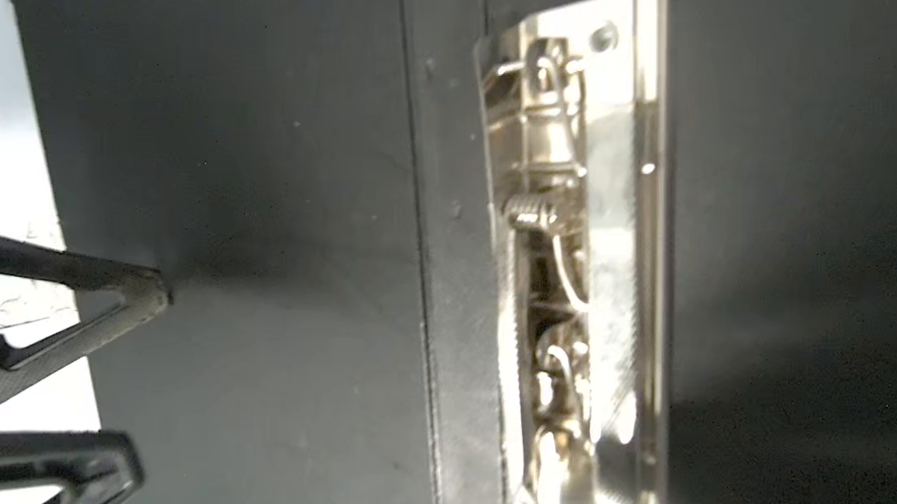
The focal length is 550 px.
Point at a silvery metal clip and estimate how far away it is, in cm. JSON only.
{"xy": [630, 240], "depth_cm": 9.5}
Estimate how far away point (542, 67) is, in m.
0.10
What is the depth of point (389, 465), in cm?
14.8
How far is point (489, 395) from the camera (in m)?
0.12
